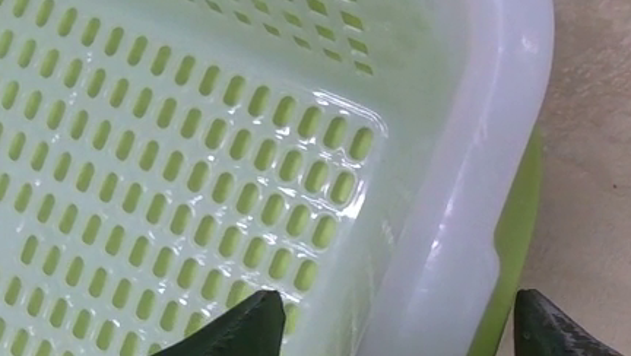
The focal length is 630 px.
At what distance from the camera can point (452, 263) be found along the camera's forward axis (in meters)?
0.102

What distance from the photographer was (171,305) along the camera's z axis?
0.771 feet

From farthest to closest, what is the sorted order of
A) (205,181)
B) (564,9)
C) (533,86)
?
(205,181), (564,9), (533,86)

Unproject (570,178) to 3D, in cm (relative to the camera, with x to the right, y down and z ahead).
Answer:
(8.4, 0.0, 19.7)

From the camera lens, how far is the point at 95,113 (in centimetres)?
24.4

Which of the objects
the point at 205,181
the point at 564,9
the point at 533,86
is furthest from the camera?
the point at 205,181

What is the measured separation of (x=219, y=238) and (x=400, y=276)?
5.21 inches

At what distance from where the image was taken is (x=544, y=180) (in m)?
0.200

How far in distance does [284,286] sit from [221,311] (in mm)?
24

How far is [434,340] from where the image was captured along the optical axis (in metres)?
0.103

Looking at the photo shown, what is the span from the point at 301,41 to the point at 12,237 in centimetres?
13.4

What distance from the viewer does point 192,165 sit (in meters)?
0.235

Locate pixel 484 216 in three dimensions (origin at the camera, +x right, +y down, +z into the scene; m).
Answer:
(0.028, 0.006, 0.101)

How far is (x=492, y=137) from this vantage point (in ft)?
0.333

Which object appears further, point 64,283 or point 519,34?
point 64,283

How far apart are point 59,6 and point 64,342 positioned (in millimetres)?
121

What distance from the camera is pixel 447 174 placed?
10.5 centimetres

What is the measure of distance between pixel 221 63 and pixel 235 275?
0.074 metres

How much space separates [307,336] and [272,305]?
83 millimetres

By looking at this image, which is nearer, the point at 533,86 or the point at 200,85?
the point at 533,86

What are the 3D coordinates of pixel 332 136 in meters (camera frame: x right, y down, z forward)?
(0.006, -0.014, 0.217)

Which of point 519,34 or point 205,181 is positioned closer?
point 519,34

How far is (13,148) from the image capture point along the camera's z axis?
0.829ft
